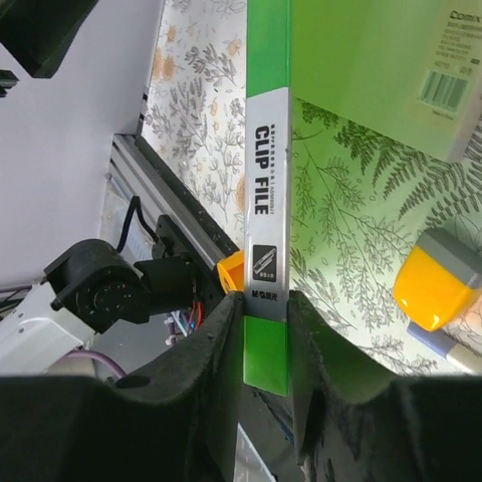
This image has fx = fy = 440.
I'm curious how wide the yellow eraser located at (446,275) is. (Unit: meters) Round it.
about 0.04 m
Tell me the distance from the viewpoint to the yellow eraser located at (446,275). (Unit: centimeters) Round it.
about 24 cm
